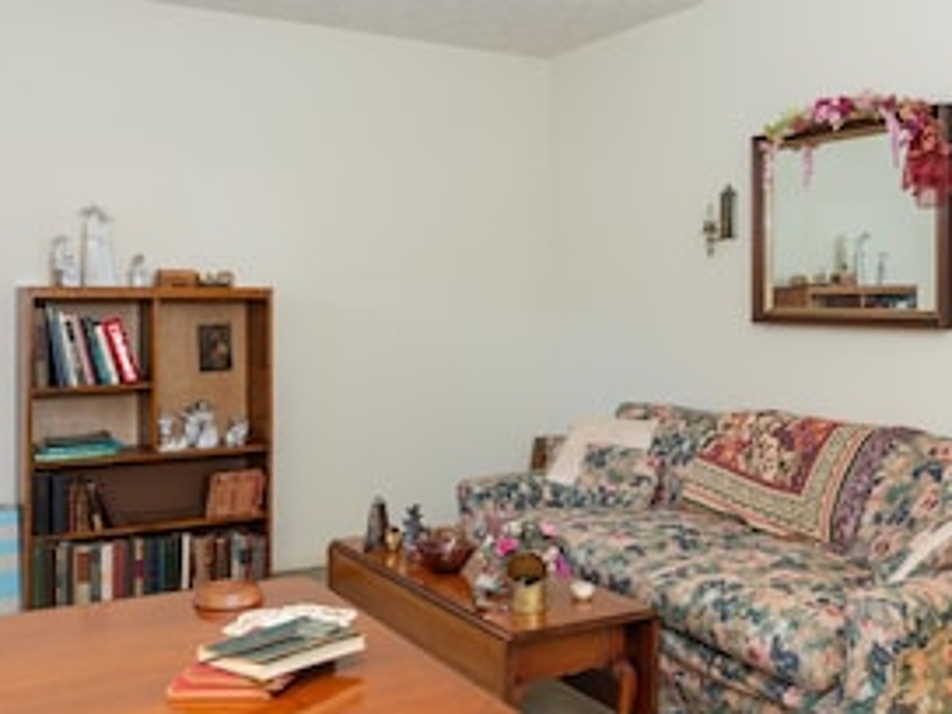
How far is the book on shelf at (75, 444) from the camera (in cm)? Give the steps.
Endpoints: (35, 452), (124, 443)
True size: about 35.0 cm
Size in the image = sqrt((124 - 35)^2 + (452 - 443)^2) = 89 px
Focal length: about 1090 px
Distance = focal length * true size / size in the image = 1090 * 35.0 / 89 = 428.7 cm
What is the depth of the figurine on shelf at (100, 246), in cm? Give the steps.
Endpoints: (94, 204), (99, 287)
True size: about 33.2 cm
Size in the image = sqrt((99 - 94)^2 + (287 - 204)^2) = 83 px
Distance = focal length * true size / size in the image = 1090 * 33.2 / 83 = 436.0 cm
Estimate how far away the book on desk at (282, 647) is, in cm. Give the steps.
Endpoints: (214, 669), (356, 626)
True size: about 19.3 cm
Size in the image = sqrt((356 - 214)^2 + (669 - 626)^2) = 148 px
Distance = focal length * true size / size in the image = 1090 * 19.3 / 148 = 142.1 cm
